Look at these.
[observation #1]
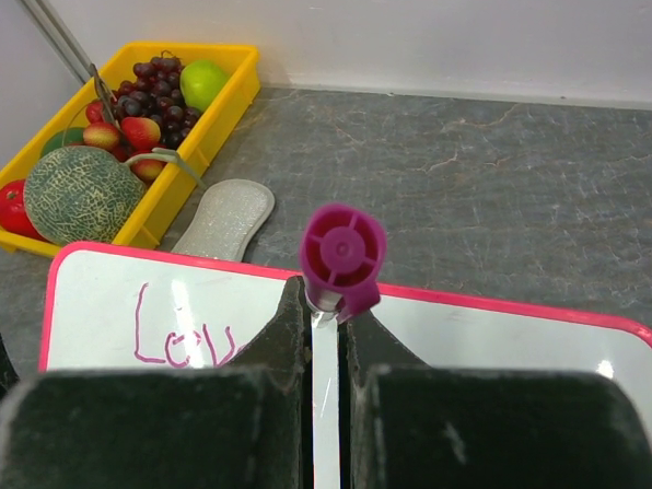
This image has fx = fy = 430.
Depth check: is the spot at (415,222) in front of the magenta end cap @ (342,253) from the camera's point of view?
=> No
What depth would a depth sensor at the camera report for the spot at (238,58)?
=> Roughly 0.606 metres
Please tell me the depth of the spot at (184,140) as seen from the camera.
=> Roughly 0.506 metres
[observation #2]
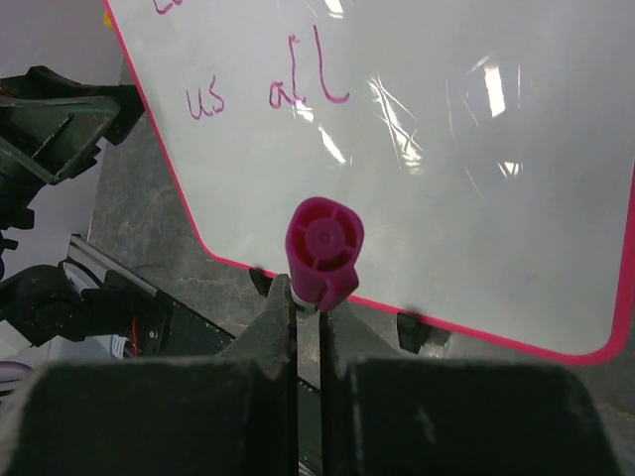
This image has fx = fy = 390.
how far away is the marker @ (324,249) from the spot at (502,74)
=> Roughly 0.131 metres
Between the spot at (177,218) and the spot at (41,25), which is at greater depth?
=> The spot at (41,25)
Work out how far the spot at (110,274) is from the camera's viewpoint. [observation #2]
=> Roughly 0.600 metres
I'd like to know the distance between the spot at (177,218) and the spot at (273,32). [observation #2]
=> Roughly 0.341 metres
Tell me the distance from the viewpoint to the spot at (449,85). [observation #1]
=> Roughly 0.562 metres
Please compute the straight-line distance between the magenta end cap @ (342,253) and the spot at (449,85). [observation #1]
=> Roughly 0.562 metres
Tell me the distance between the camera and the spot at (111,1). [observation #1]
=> Roughly 0.643 metres
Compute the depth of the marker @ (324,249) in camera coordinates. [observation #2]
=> Roughly 0.064 metres
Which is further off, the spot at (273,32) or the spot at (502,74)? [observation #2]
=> The spot at (273,32)
